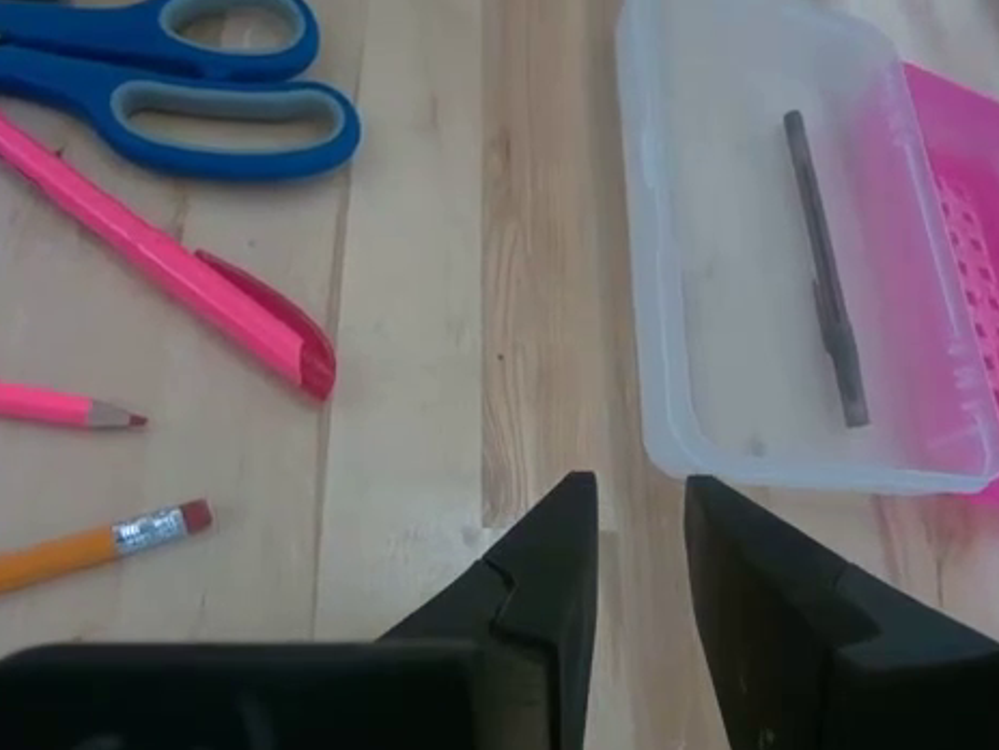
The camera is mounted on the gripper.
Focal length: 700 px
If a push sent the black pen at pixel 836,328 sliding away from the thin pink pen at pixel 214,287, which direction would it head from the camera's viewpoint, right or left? right
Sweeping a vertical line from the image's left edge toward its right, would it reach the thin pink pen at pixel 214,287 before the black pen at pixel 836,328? yes
